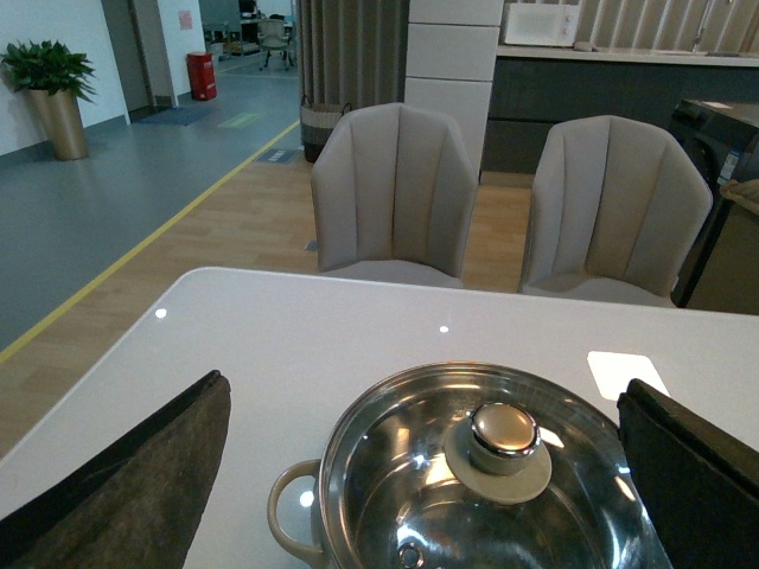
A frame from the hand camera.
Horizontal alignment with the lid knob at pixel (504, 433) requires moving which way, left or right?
Right.

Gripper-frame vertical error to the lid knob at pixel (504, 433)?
155 mm down.

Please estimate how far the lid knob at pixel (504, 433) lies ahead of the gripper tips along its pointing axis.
Approximately 133 mm.

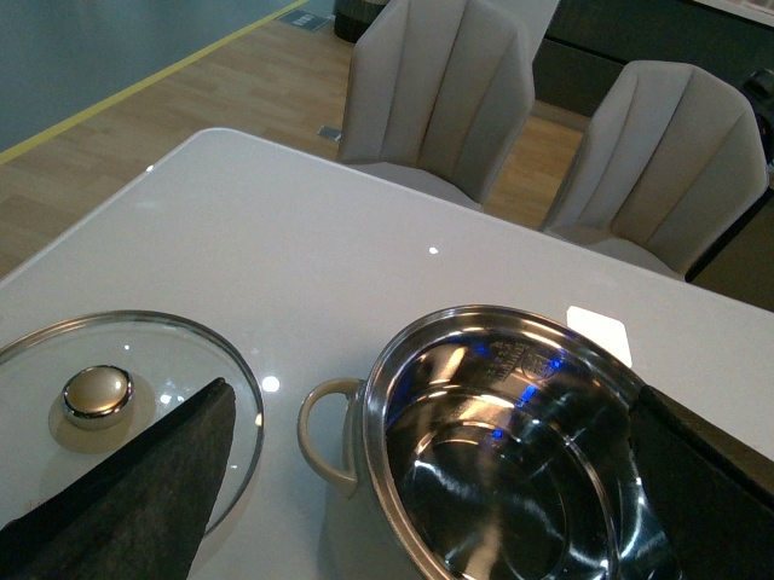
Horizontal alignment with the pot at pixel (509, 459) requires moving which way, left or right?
Right.

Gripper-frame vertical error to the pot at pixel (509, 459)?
248 mm down.

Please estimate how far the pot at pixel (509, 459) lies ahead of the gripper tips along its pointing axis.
Approximately 200 mm.

